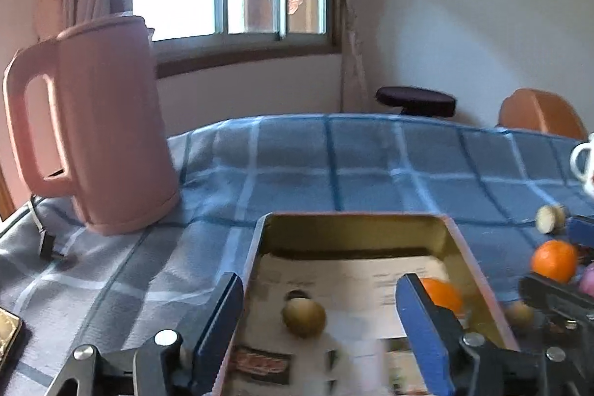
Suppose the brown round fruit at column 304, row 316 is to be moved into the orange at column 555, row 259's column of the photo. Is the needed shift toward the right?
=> yes
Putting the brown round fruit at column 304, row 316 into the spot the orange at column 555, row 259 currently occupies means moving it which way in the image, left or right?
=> right
